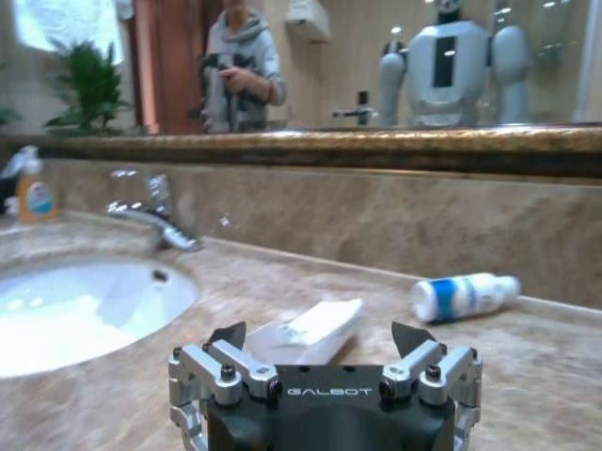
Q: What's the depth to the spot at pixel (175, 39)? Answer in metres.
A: 2.312 metres
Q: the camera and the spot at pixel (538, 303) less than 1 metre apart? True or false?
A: true
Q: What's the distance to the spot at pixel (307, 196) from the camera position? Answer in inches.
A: 22.6 inches
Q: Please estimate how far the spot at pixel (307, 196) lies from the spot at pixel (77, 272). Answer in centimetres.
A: 42.8 centimetres
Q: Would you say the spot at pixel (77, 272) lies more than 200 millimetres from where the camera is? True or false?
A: true
